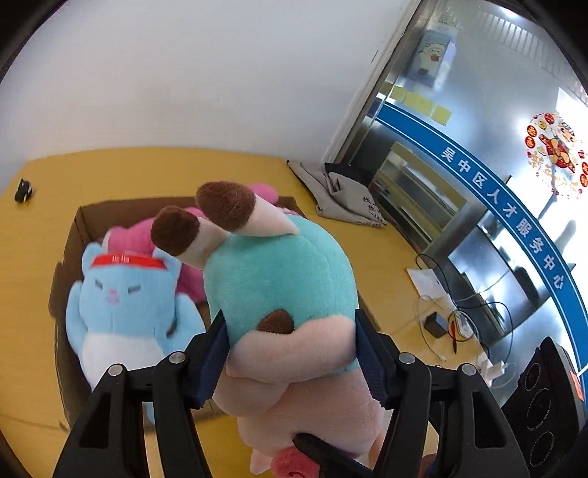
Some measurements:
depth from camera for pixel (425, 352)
17.7 inches

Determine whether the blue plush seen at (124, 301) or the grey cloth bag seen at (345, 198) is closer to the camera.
the blue plush

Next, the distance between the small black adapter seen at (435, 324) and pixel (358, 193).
21.6 inches

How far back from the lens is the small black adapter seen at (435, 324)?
19.0 inches

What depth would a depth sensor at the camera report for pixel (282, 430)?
3.6 inches

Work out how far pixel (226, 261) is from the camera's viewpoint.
4.3 inches

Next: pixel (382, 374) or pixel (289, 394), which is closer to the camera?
pixel (382, 374)

